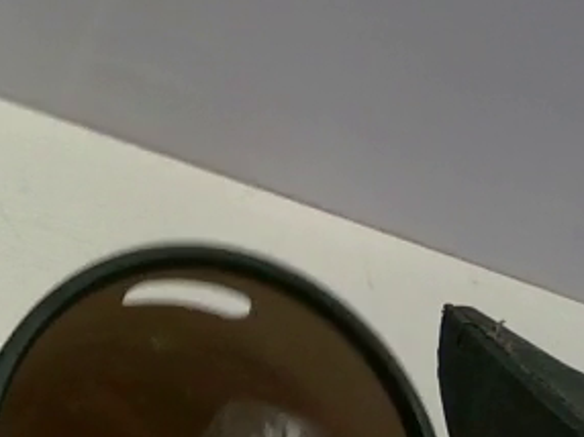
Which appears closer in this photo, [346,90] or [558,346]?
[346,90]

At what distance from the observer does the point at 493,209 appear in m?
0.763

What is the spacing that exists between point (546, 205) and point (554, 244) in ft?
0.209

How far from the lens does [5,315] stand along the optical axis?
1.789 ft

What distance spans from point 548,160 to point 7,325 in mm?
469

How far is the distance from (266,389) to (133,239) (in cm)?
27.6

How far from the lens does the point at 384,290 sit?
74.2 cm

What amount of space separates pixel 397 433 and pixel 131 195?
1.210ft

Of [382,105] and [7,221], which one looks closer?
[7,221]

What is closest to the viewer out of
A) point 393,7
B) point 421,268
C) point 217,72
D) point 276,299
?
point 276,299

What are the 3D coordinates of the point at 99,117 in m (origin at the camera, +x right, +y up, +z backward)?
(-0.161, 0.084, -0.663)

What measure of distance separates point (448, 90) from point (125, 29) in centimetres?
25.6

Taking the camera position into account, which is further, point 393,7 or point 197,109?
point 197,109

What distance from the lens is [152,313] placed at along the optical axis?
37.0 cm

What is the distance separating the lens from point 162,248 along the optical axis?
1.099 ft

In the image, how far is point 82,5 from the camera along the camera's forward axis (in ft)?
1.886

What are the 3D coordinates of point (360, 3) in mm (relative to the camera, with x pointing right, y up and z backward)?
(48, 154, -579)

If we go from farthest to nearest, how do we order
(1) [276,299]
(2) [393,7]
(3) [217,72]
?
(3) [217,72]
(2) [393,7]
(1) [276,299]

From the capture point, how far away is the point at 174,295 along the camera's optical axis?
0.366 metres

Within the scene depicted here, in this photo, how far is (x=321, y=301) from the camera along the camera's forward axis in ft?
1.188

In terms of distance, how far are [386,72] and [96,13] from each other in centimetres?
22.4

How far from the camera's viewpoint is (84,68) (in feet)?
2.041

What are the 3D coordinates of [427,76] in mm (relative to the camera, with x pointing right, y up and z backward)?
(105, 111, -635)
